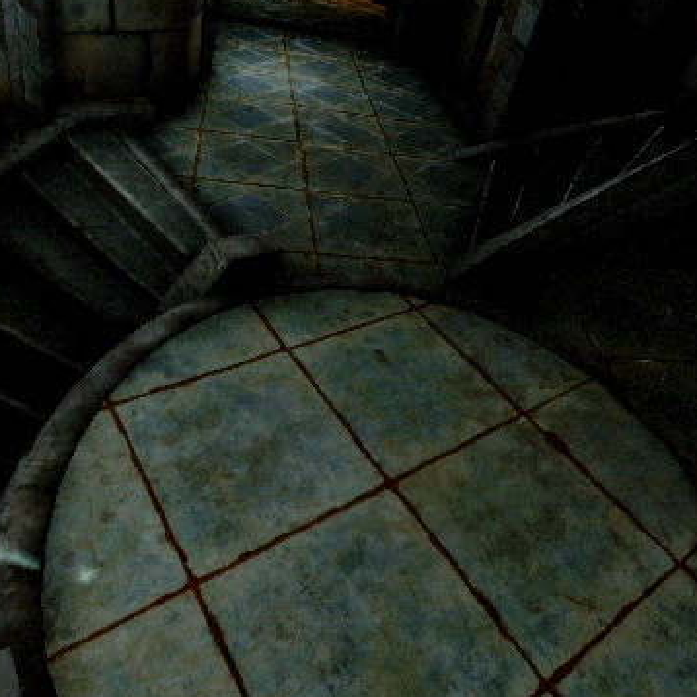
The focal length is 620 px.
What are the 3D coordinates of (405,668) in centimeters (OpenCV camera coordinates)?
(22, 119, 259)

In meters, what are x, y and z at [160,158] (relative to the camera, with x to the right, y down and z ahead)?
(-1.54, -1.57, 4.93)

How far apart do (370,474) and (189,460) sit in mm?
873

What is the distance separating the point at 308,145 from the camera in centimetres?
582

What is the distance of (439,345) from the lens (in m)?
4.01

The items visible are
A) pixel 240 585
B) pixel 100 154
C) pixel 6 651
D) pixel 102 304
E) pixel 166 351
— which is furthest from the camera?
pixel 100 154

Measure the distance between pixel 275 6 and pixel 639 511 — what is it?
9.53m

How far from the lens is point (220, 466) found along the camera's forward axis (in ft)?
10.0

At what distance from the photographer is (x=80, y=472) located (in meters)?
2.90

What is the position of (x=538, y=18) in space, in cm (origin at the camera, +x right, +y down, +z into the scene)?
(175, -304, 532)

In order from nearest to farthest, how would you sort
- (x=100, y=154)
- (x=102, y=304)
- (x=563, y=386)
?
1. (x=563, y=386)
2. (x=102, y=304)
3. (x=100, y=154)

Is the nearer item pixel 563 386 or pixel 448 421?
pixel 448 421

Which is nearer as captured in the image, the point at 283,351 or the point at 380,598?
the point at 380,598

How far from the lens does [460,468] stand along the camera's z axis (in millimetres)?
3332

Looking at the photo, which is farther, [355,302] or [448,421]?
[355,302]

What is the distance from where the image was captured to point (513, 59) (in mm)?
5777

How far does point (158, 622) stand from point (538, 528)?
1.75 meters

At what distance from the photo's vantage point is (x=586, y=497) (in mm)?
3355

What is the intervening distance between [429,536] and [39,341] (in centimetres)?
285

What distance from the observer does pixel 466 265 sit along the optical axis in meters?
4.42

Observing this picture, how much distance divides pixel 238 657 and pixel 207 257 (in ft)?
7.52

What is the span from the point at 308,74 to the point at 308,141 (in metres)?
1.96

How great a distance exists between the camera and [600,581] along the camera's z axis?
3022 mm
